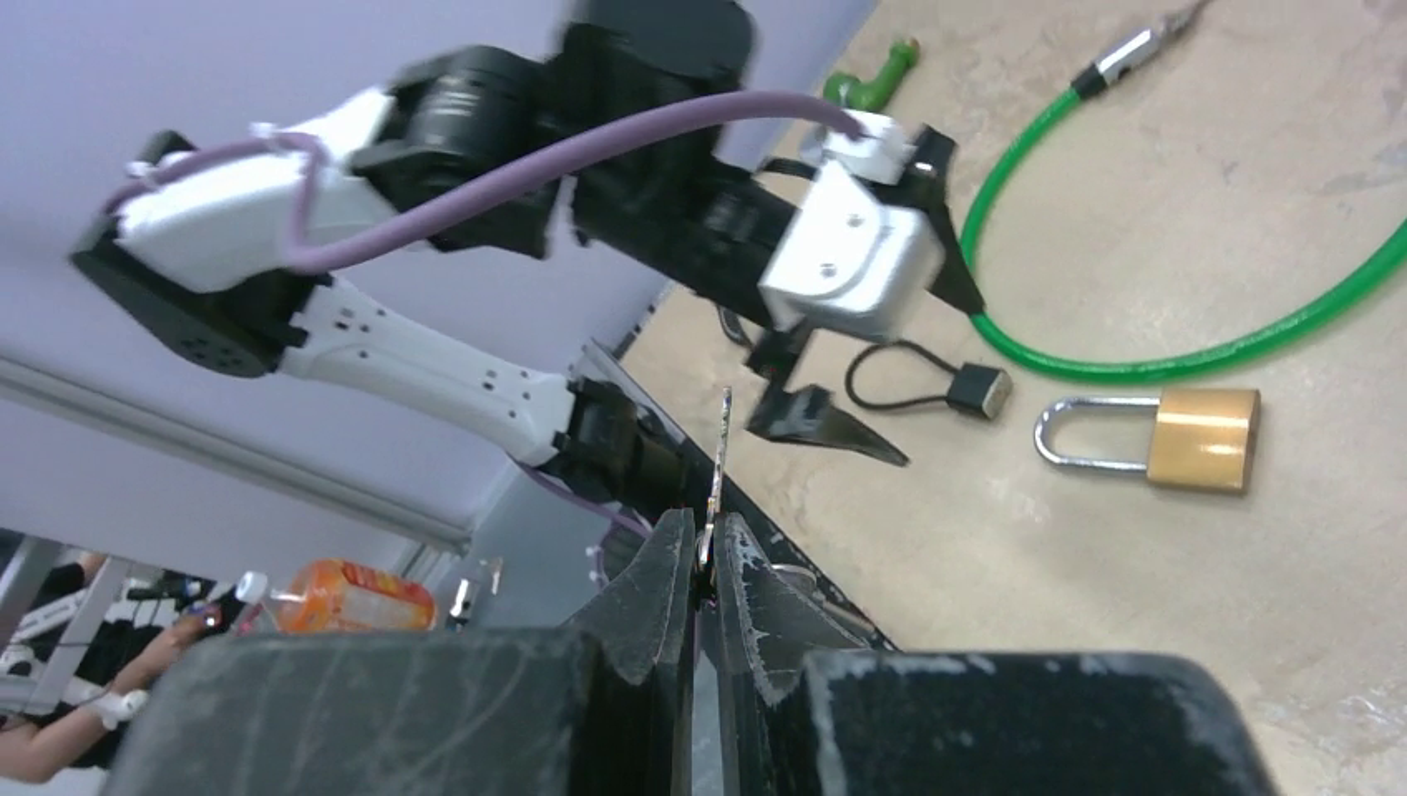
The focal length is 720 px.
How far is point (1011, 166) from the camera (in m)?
0.57
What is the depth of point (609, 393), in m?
0.59
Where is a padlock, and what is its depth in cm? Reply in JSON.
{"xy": [1208, 418], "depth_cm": 38.0}
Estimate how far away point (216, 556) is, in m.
0.93
